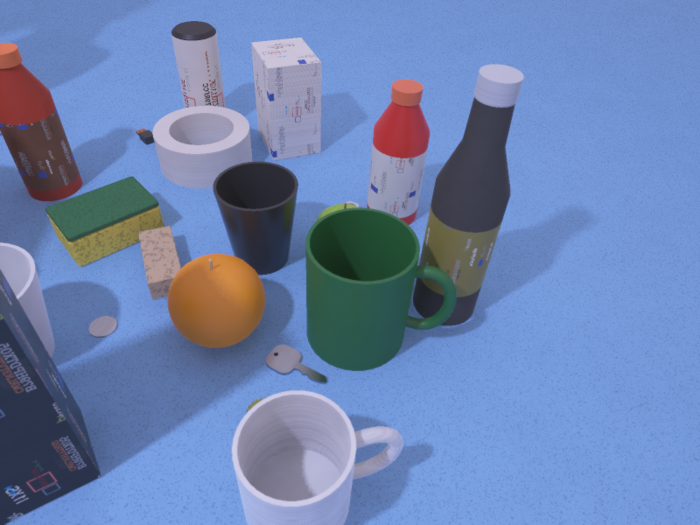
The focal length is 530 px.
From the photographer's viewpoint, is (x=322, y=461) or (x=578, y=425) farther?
(x=578, y=425)

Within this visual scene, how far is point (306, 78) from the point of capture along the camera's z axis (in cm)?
62.3

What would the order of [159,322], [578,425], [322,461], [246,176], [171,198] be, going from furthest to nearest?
[171,198] → [246,176] → [159,322] → [578,425] → [322,461]

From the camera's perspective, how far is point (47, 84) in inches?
31.56

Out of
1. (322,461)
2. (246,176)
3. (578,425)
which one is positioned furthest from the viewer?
(246,176)

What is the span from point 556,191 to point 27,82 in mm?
601

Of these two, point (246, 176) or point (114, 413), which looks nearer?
point (114, 413)

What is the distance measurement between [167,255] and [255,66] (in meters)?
0.28

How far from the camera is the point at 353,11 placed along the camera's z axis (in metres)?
1.09

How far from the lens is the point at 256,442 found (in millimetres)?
361

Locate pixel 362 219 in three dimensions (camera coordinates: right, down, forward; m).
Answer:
(0.011, -0.037, 0.451)

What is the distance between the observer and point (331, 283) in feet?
1.28

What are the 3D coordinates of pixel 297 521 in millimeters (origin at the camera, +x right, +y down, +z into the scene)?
(-31, 152, 310)

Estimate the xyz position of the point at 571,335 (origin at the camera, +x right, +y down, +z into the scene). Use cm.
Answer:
(20.7, 6.8, 49.7)

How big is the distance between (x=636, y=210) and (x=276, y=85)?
0.46 m

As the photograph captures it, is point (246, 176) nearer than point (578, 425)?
No

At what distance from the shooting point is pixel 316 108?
654mm

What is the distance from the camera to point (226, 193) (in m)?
0.51

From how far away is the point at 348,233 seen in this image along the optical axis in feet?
1.51

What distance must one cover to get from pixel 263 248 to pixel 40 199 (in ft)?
0.95

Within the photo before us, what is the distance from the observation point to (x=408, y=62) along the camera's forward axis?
92.3 centimetres

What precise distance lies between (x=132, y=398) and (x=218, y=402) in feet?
0.23

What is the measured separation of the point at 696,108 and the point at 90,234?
901 mm
